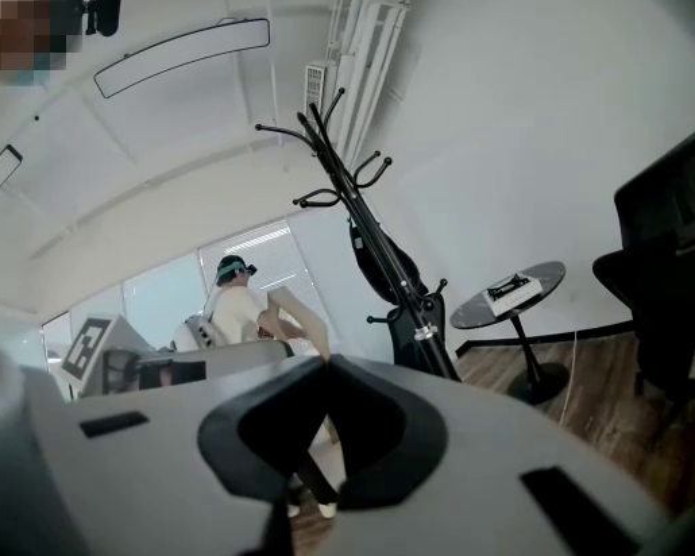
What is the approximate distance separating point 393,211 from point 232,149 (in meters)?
2.295

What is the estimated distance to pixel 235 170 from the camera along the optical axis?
7.207 feet

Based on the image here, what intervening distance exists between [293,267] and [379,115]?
2.110 metres

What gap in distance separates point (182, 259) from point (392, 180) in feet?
8.909

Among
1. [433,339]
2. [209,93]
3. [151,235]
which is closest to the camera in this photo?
[433,339]

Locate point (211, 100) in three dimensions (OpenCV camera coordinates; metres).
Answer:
(-1.393, -1.832, 1.363)

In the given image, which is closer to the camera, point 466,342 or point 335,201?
point 335,201

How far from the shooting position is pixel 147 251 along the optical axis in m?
1.741

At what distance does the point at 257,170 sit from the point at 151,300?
6.708 feet

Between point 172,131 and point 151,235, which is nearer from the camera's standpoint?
point 172,131

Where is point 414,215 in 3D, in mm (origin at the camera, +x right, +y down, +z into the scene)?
(821, -738, 2334)

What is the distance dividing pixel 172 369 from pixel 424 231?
250.9cm

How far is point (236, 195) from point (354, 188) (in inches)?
89.56

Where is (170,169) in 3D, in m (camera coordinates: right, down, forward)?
(-2.248, -1.349, 1.807)

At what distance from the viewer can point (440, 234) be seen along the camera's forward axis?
2.112 meters

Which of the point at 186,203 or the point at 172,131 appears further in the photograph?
the point at 186,203

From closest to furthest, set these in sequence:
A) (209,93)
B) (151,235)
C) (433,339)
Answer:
(433,339) → (209,93) → (151,235)

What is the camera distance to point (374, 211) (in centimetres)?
248.4

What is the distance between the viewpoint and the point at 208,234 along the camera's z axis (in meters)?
1.969

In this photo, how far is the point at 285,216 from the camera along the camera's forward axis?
2212 millimetres

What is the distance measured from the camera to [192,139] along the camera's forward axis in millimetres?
1648

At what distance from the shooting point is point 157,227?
71.67 inches

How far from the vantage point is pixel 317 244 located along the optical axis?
7.289 ft
